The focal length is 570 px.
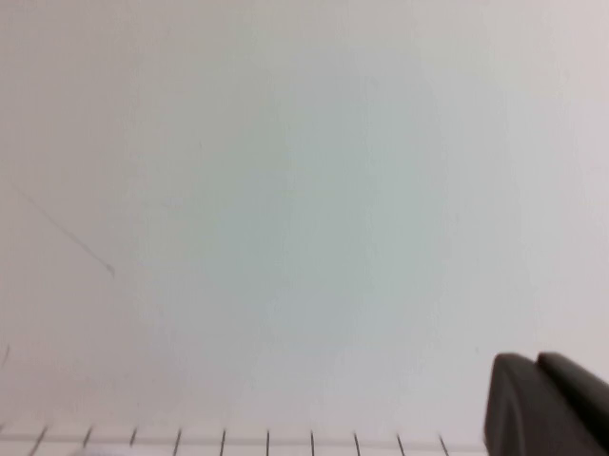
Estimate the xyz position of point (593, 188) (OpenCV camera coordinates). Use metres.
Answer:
(0.286, -0.053, 0.563)

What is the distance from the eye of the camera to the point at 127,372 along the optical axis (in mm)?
629

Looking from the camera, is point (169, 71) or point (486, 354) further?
point (486, 354)

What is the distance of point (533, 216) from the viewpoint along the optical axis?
56.9 centimetres

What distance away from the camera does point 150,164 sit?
1.803ft

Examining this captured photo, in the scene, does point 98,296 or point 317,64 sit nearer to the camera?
point 317,64

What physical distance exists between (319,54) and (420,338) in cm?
30.7

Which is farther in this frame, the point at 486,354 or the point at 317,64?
the point at 486,354

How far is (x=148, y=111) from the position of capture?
1.752 feet

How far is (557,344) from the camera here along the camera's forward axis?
609mm

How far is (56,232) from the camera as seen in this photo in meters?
0.58

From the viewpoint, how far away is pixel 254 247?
576 millimetres

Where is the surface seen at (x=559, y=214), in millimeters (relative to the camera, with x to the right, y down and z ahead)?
(256, -29, 569)

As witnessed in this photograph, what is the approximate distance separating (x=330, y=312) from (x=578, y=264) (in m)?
0.26

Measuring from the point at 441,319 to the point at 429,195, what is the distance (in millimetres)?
135

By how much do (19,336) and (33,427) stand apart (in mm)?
110

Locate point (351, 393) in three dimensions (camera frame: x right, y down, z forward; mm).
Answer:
(58, 167, 635)

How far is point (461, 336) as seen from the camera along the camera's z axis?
1.992 feet

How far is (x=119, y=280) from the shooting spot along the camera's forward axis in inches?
23.45

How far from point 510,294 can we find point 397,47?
10.79 inches

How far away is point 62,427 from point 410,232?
44.3 centimetres
